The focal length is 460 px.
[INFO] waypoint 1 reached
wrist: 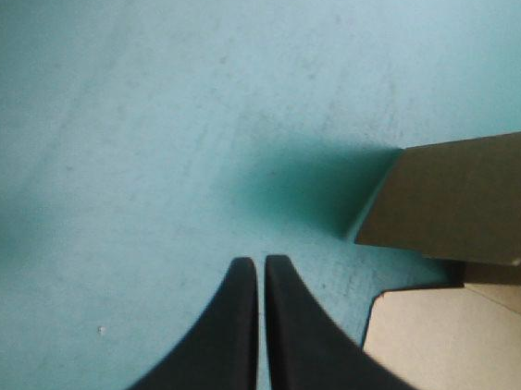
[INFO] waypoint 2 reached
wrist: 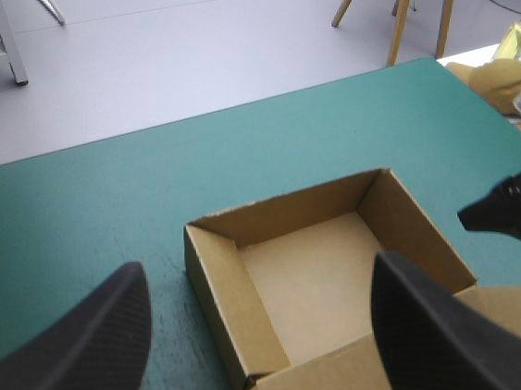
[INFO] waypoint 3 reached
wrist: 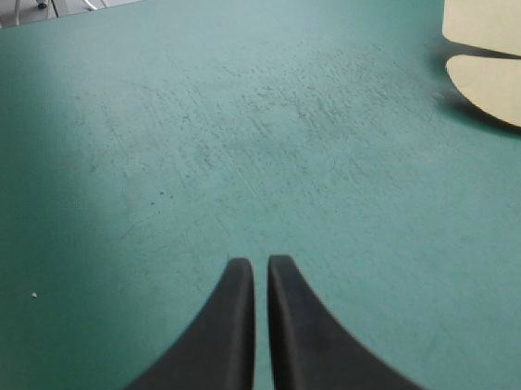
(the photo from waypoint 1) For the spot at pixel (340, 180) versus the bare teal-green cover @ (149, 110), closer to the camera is the bare teal-green cover @ (149, 110).
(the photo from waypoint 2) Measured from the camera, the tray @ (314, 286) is 611 mm away.
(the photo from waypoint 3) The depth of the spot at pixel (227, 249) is 363 mm.
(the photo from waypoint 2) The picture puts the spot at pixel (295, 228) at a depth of 656 mm.
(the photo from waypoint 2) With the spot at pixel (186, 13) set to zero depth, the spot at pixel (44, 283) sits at -1742 mm.
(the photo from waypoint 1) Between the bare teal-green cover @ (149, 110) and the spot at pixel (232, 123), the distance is 55 mm.
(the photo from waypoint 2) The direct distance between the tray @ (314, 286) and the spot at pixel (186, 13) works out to 2059 mm.
